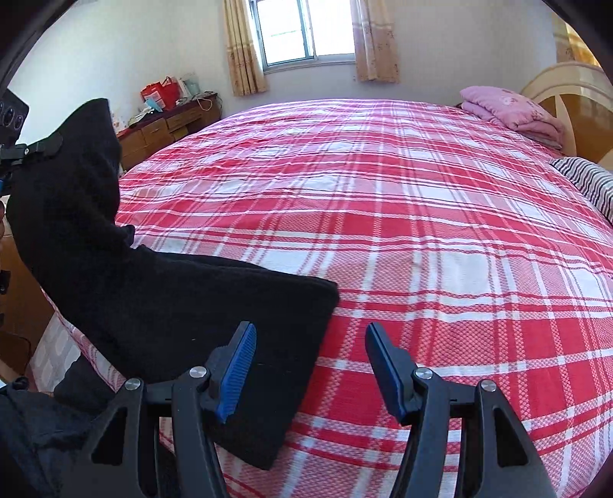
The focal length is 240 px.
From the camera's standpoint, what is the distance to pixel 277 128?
64.0 cm

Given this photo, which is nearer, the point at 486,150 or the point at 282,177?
the point at 282,177

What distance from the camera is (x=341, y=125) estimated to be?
0.584m

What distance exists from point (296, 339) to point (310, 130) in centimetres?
59.1

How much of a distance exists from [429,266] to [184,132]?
2646mm

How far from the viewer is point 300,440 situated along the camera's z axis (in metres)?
0.108

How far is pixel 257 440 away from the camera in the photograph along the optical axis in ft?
0.352

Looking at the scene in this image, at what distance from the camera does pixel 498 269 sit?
5.91 inches

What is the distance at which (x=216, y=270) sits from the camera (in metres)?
0.200

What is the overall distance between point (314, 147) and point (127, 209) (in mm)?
435

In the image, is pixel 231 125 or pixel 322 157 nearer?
pixel 322 157

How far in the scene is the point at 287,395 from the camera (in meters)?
0.125

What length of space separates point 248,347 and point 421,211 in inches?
9.07

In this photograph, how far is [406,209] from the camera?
0.813 feet

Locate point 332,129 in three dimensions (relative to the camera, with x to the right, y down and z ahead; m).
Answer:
(0.064, -0.358, 0.554)

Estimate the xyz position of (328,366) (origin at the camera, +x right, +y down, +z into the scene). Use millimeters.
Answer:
(13, 67, 143)

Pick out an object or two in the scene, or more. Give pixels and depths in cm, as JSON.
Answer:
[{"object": "red bag", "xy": [160, 92], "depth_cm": 158.0}, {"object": "wooden desk", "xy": [169, 126], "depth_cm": 161.2}]

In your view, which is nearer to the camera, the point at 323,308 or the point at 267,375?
the point at 267,375
